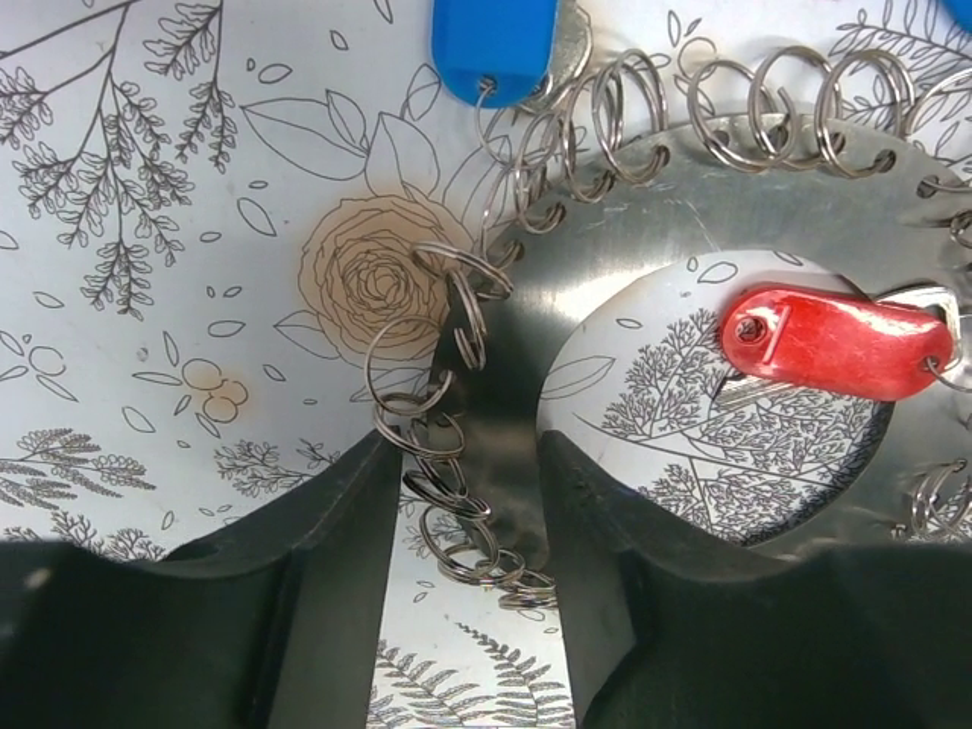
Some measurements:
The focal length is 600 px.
quick one: in the image, would the red key at [839, 342] go down or up to get to the blue tag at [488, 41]?
1: up
2: down
1: up

Compared to the blue tag, does the silver key at [740, 391] lie to the left or the right in this wrist-camera image?
1: left
2: right
2: right

To line up with the red key at [839, 342], does the gripper go right or left?
1: right
2: left
1: right

In this photo, which way must the blue tag travel vertically to reach the silver key at [740, 391]: up or down?
1: up
2: down
2: down

